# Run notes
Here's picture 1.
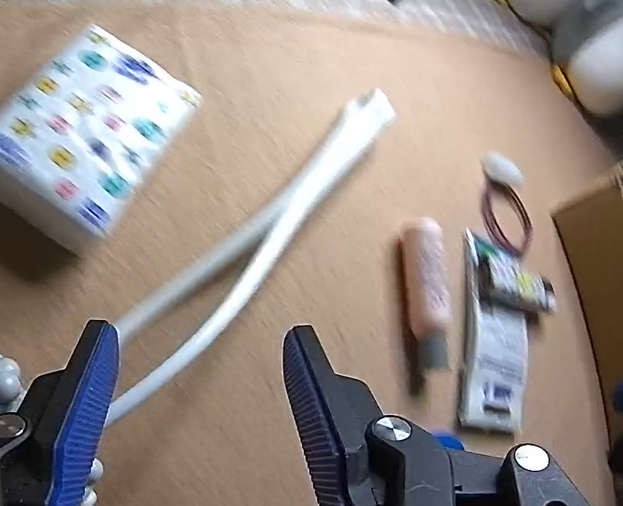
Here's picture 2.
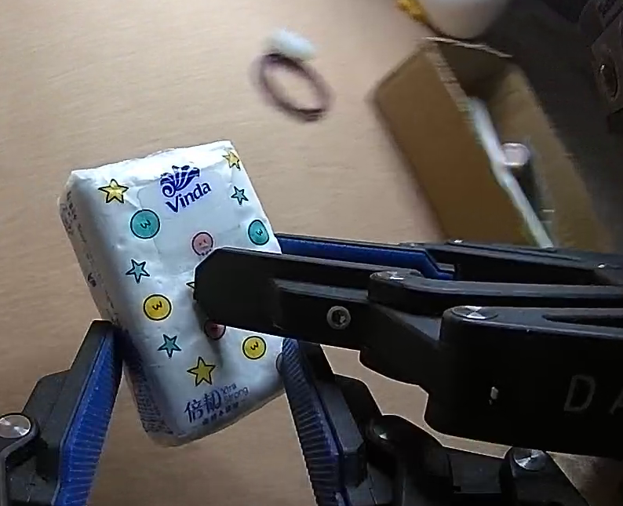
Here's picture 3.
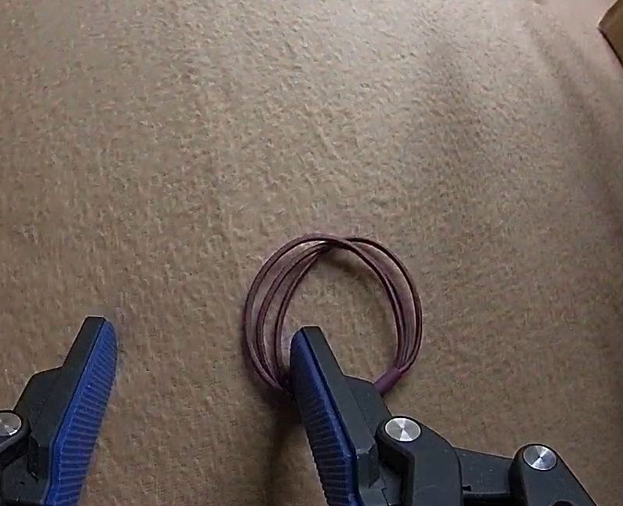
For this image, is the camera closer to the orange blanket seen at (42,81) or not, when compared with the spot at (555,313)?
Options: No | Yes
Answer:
Yes
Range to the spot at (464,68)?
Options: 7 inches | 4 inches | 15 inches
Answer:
7 inches
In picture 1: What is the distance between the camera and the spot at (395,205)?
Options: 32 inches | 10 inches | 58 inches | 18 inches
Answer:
10 inches
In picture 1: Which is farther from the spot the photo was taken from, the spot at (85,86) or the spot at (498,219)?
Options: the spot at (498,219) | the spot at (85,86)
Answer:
the spot at (498,219)
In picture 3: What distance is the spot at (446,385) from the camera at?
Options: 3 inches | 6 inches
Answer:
6 inches
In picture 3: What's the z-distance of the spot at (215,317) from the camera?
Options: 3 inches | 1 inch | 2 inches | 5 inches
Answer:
5 inches
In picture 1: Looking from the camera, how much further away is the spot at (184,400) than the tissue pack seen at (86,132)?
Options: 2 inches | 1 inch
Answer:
1 inch
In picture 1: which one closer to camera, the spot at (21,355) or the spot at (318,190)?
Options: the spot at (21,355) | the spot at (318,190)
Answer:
the spot at (21,355)
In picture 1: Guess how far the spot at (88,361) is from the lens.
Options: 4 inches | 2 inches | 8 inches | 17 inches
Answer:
4 inches
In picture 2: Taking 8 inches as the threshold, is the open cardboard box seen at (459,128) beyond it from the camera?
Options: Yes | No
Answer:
Yes
